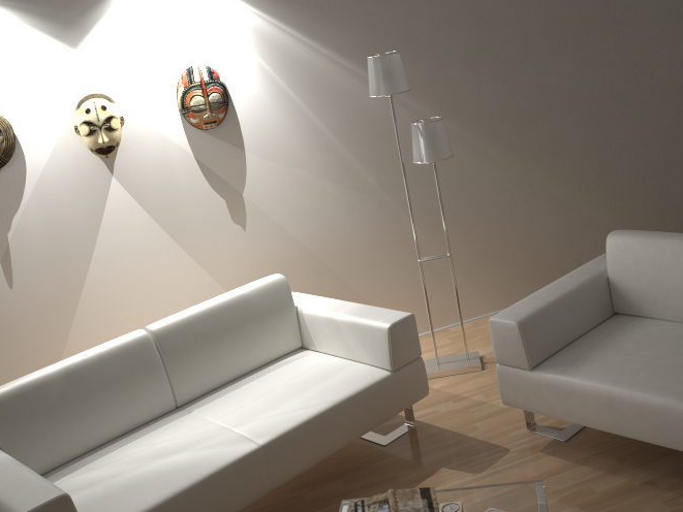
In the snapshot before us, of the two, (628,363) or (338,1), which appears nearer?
(628,363)

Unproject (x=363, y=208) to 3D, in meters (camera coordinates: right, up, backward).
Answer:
(0.12, 0.27, -5.03)

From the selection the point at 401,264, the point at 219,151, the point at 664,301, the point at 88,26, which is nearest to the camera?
the point at 664,301

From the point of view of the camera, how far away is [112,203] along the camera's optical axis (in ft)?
15.3

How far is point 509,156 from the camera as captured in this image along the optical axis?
521 centimetres

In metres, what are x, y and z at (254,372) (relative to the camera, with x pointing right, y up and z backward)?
(-0.39, -0.52, -4.17)

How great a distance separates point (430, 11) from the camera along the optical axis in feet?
16.1

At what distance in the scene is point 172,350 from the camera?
3.95 m

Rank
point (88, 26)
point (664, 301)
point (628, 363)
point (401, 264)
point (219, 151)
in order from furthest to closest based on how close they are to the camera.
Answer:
point (401, 264)
point (219, 151)
point (88, 26)
point (664, 301)
point (628, 363)

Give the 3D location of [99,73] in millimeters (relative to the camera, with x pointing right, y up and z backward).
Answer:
(-1206, 910, -4503)

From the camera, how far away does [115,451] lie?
3.66 m

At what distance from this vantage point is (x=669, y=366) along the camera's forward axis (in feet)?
11.1

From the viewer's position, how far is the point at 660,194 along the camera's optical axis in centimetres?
555

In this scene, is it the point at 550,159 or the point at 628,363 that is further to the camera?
the point at 550,159

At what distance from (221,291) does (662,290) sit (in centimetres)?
228

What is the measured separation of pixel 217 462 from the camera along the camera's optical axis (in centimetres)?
342

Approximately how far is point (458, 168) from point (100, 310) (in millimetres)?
2084

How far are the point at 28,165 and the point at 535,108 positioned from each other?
2.79 metres

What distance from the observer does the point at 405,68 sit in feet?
16.2

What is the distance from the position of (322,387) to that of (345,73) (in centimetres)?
182

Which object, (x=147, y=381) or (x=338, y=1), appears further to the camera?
(x=338, y=1)

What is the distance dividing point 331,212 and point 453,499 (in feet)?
7.14

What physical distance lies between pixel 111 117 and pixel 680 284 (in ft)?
9.06
